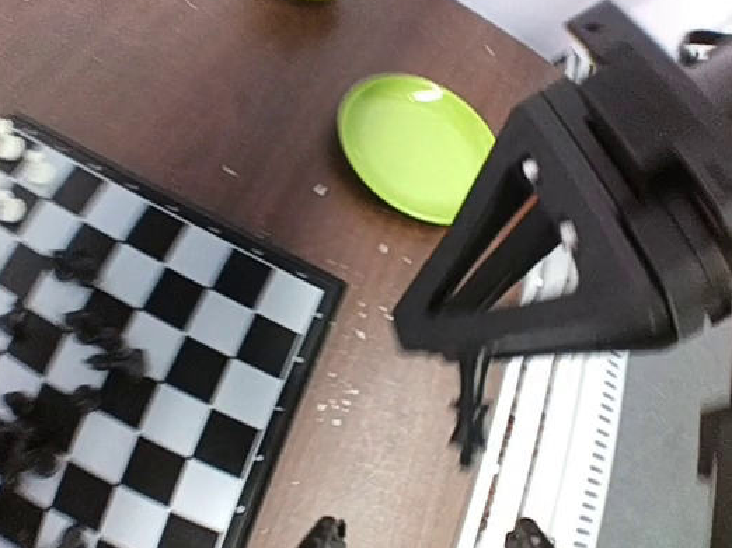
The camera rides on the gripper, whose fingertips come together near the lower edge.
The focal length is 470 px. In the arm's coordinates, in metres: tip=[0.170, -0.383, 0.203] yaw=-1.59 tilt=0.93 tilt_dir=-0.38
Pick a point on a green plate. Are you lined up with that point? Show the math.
Green plate: at (414, 140)
Where the gripper would land if it went straight down: (285, 504)
Gap right in the image: about 0.072 m
Gap up in the image: about 0.290 m
Image right, in the arm's axes = (cos(yaw), sin(yaw)) = (cos(-1.59), sin(-1.59)) = (-0.019, -1.000)
Image up, in the arm's axes = (-sin(yaw), cos(yaw)) = (1.000, -0.019)
Move = gap right * image right + gap up * image up = 0.072 * (-0.019, -1.000) + 0.290 * (1.000, -0.019) = (0.289, -0.078) m
New position = tip + move = (0.170, -0.383) + (0.289, -0.078) = (0.459, -0.461) m
Distance to move = sqrt(0.289^2 + (-0.078)^2) = 0.299 m
Lined up (within 0.02 m)? 0.299 >= 0.02, so no
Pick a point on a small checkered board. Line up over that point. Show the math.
Small checkered board: at (164, 471)
Where the gripper would land if it went straight down: (285, 504)
Gap right in the image: about -0.072 m
Gap up in the image: about 0.012 m
Image right, in the arm's axes = (cos(yaw), sin(yaw)) = (cos(-1.59), sin(-1.59)) = (-0.019, -1.000)
Image up, in the arm's axes = (-sin(yaw), cos(yaw)) = (1.000, -0.019)
Move = gap right * image right + gap up * image up = -0.072 * (-0.019, -1.000) + 0.012 * (1.000, -0.019) = (0.013, 0.072) m
New position = tip + move = (0.170, -0.383) + (0.013, 0.072) = (0.183, -0.311) m
Distance to move = sqrt(0.013^2 + 0.072^2) = 0.073 m
Lined up to begin with (within 0.02 m)? 0.073 >= 0.02, so no
